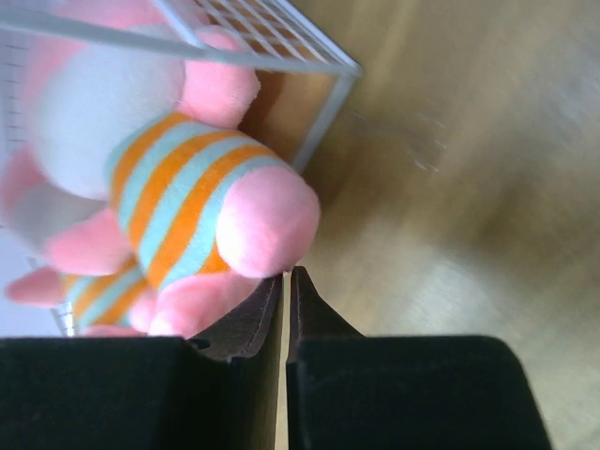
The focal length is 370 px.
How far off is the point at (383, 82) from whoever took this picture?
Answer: About 156 mm.
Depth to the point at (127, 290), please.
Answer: About 230 mm.
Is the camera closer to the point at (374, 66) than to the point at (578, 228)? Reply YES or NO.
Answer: NO.
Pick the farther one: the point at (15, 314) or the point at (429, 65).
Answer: The point at (15, 314).
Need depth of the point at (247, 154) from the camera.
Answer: About 149 mm.
